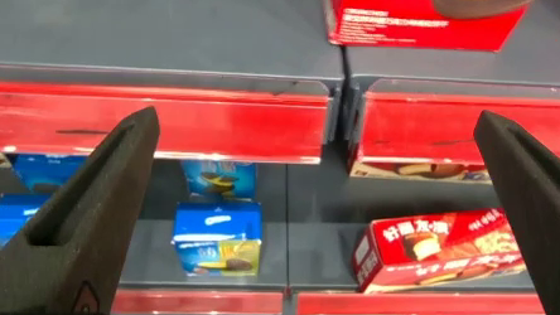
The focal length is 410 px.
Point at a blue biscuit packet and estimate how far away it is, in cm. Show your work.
Location: (218, 228)
Opposite edges: (173, 239), (260, 239)
Apparent size = 260 − 173 = 87 px
Actual size ≈ 9.6 cm
Distance = focal length × actual size ÷ apparent size = 410 × 9.6 ÷ 87 = 45.2 cm
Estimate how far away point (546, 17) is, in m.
0.263
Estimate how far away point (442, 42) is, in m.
0.228
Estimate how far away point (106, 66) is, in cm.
21.1
